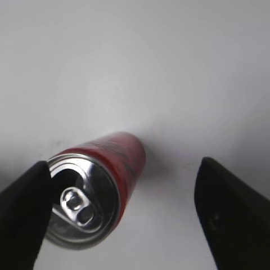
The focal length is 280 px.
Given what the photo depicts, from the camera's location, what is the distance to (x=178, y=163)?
0.264 m

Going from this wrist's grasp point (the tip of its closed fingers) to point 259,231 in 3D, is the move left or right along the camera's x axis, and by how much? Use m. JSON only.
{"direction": "right", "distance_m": 0.037}

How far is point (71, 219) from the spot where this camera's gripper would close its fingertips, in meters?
0.033

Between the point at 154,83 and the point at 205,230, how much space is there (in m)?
0.171

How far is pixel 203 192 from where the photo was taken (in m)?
0.112

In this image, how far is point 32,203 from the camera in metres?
0.097

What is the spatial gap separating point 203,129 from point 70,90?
0.134 meters

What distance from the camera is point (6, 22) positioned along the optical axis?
27.2cm

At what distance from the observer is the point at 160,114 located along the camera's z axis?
26.2 centimetres

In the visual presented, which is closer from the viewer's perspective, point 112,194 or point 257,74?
point 112,194

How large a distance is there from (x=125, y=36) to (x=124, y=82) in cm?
4.3

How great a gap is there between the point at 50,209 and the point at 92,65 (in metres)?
0.177

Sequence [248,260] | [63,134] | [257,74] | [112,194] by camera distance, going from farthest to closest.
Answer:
[63,134] → [257,74] → [112,194] → [248,260]

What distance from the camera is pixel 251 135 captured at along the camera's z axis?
0.834 ft

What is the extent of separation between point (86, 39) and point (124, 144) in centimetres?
12.3

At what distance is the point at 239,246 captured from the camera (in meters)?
0.085

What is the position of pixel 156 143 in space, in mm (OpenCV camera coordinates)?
(20, 8, 265)

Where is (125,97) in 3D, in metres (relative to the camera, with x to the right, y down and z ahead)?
(-0.009, -0.036, 0.264)

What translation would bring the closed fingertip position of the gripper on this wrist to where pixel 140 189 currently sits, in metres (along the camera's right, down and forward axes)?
(0.010, 0.032, 0.150)

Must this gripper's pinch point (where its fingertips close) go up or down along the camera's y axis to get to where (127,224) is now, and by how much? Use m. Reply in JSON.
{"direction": "down", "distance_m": 0.068}

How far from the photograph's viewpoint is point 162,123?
26.2 centimetres

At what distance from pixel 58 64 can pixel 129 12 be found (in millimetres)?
85

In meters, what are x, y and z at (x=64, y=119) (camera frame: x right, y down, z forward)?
(-0.070, -0.015, 0.273)

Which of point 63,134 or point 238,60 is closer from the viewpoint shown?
point 238,60

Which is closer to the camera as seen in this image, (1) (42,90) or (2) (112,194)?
(2) (112,194)

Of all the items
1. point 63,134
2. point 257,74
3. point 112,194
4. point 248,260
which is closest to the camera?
point 248,260

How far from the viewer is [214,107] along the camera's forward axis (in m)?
0.255
